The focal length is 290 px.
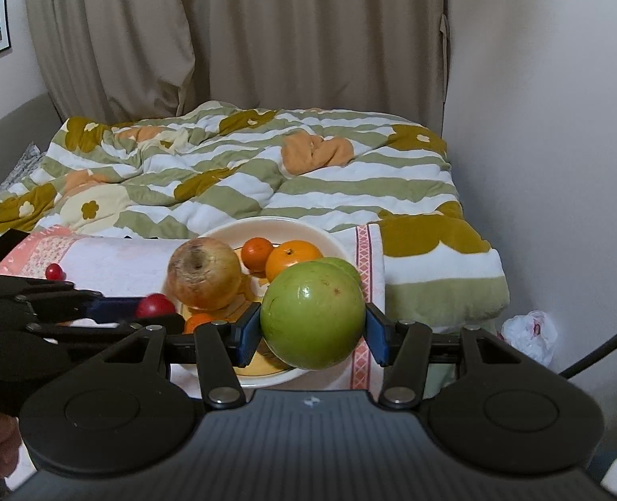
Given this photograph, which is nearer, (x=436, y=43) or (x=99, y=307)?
(x=99, y=307)

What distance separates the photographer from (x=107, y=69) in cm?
102.9

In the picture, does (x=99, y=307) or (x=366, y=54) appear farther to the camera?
(x=366, y=54)

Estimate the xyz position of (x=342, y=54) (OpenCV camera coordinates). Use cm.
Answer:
(14.8, -84.7, 109.4)

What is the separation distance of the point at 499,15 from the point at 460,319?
2.672 feet

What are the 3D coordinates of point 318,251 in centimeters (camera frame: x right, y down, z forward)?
(1.0, 0.1, 28.3)

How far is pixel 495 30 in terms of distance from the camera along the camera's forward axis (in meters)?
0.551

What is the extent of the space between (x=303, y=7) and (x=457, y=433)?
1.374 m

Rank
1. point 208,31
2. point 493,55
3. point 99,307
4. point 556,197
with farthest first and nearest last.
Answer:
point 208,31 → point 493,55 → point 556,197 → point 99,307

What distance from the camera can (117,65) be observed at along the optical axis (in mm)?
1024

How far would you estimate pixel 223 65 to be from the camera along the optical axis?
1.150 meters

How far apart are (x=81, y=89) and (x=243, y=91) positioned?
0.972m

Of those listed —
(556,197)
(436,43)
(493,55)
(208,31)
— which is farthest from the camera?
(208,31)

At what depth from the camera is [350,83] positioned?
1.200 meters

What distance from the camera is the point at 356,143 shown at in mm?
876

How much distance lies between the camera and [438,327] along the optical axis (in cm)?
42.5

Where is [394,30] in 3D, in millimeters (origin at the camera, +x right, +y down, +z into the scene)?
(365, -936, 984)

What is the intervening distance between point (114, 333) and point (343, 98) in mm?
1377

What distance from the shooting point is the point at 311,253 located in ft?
0.909

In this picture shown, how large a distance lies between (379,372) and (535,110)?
682mm

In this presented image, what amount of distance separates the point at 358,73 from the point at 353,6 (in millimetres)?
322

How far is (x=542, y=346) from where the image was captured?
1.504ft

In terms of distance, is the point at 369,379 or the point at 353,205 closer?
the point at 369,379
